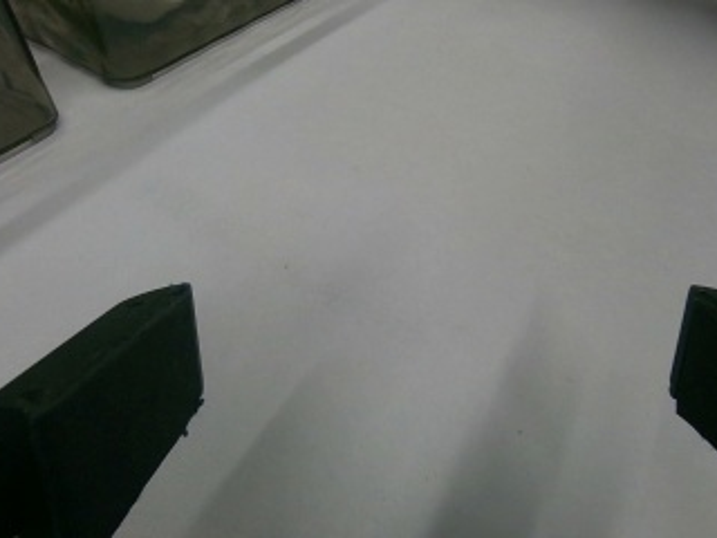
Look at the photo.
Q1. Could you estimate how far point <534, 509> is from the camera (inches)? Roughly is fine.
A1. 5 inches

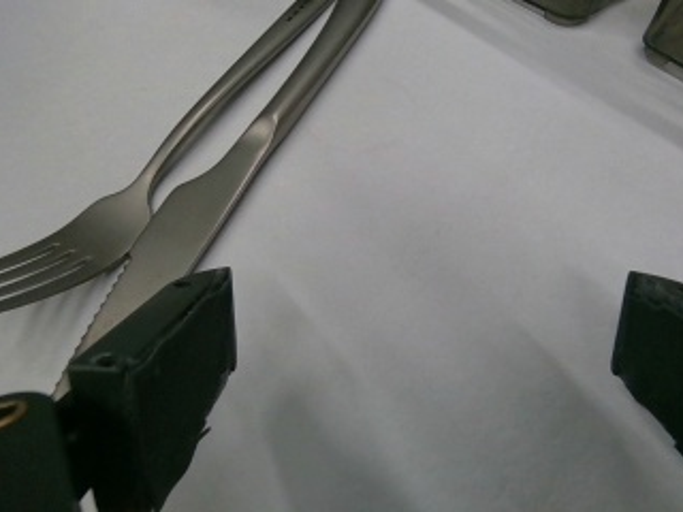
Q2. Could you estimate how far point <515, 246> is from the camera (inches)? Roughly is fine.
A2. 5 inches

